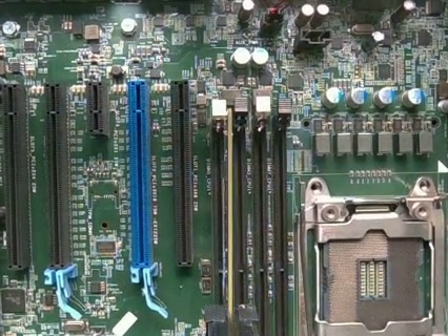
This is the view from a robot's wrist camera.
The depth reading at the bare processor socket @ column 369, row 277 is 0.211 m.
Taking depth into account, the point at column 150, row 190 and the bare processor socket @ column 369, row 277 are 0.120 m apart.
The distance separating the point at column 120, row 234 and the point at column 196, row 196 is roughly 0.043 m.
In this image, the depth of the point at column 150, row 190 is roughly 0.207 m.
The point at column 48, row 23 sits 0.208 m from the camera.
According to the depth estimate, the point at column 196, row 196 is 0.209 m from the camera.
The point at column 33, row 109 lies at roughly 0.206 m from the camera.
